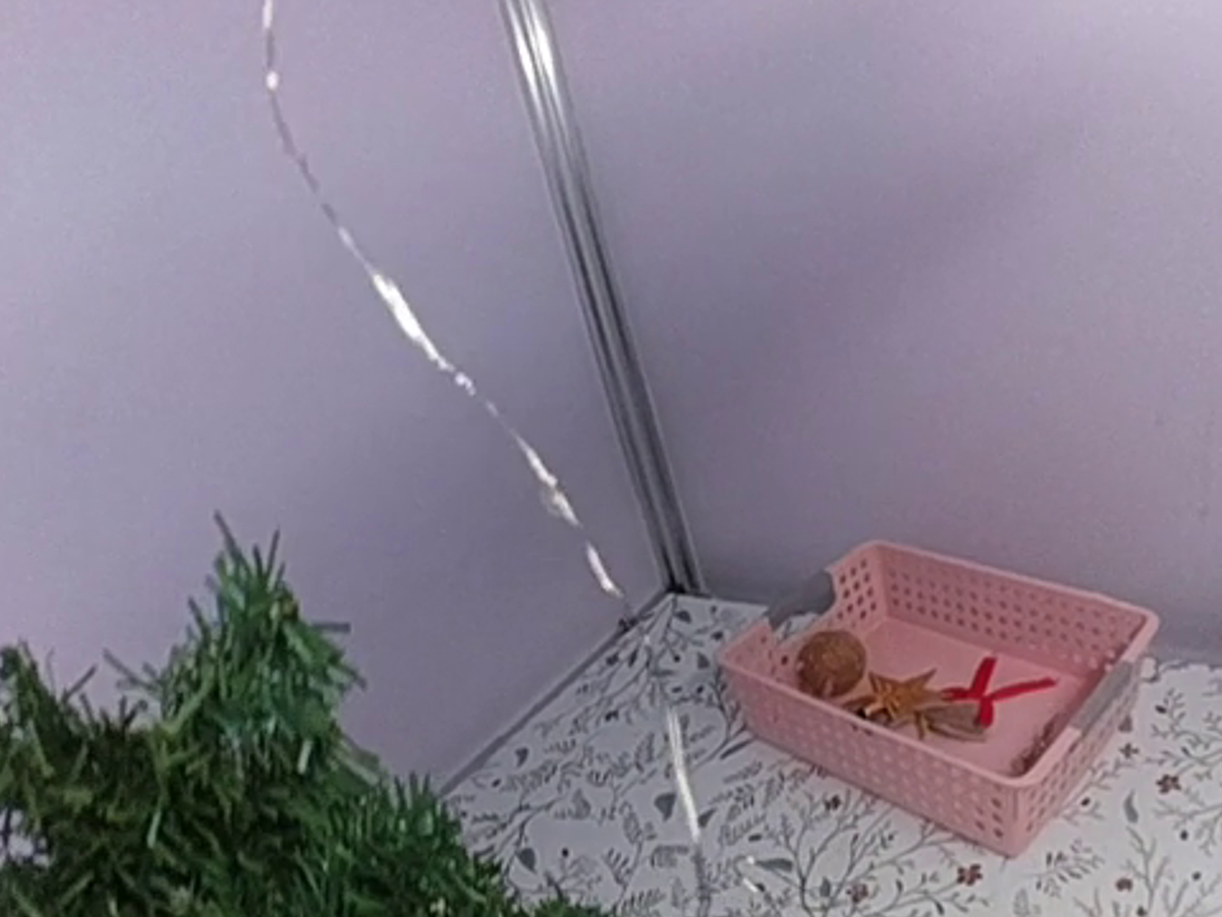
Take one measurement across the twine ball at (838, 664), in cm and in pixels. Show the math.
True size ≈ 5.9 cm
Edges: (798, 664), (866, 664)
Size in the image = 866 - 798 = 68 px
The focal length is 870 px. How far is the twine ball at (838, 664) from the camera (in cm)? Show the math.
Distance = focal length * true size / size in the image = 870 * 5.9 / 68 = 75.5 cm
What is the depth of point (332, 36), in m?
0.607
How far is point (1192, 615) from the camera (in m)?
0.689
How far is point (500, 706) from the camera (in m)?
0.820
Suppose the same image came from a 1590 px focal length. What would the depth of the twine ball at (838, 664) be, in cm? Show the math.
Distance = focal length * true size / size in the image = 1590 * 5.9 / 68 = 138.0 cm
